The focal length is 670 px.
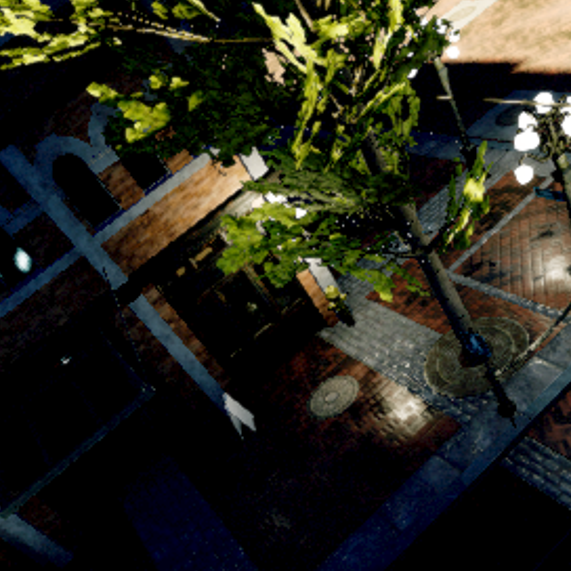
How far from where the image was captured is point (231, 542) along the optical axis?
1050 cm

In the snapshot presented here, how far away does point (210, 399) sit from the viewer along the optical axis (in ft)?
42.6

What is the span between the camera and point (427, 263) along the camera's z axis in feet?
32.3

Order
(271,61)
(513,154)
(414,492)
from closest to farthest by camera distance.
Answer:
(414,492)
(513,154)
(271,61)

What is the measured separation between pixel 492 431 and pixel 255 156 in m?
6.10

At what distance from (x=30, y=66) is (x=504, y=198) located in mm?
9032

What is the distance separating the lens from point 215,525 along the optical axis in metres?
11.0

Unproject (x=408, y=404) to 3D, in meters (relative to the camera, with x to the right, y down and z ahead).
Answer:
(2.09, 2.02, 10.90)

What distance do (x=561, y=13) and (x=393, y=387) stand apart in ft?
49.1

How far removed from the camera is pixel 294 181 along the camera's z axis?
890 centimetres

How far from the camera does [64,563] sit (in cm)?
1228

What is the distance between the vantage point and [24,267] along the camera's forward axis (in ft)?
36.9

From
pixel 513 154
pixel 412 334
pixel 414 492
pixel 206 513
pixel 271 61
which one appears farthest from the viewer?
pixel 271 61

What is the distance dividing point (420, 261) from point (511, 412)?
8.60 feet

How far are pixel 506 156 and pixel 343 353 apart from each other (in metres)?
6.39

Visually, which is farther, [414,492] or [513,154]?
[513,154]

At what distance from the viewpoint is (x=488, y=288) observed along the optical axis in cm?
1214

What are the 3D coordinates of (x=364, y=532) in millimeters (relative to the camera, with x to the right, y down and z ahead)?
(1159, 3606, 9263)

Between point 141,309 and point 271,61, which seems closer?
point 141,309

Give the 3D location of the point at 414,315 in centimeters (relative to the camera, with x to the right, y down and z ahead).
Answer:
(252, 64, 1268)

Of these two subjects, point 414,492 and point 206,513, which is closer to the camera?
point 414,492

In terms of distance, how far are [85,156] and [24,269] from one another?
2.00 meters

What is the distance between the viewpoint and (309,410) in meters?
12.0
